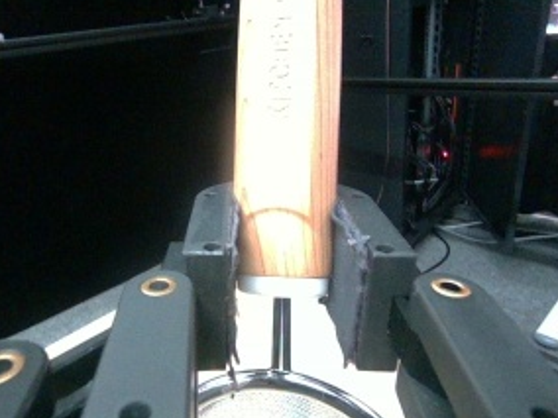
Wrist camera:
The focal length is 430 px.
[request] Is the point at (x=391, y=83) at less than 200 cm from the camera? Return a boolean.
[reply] true
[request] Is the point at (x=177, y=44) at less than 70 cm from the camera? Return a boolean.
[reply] false
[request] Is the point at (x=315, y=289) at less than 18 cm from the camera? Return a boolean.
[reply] true
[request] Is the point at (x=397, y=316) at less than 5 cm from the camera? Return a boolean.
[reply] false
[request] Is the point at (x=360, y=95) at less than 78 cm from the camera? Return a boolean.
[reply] false
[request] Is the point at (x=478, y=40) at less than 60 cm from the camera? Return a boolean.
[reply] false
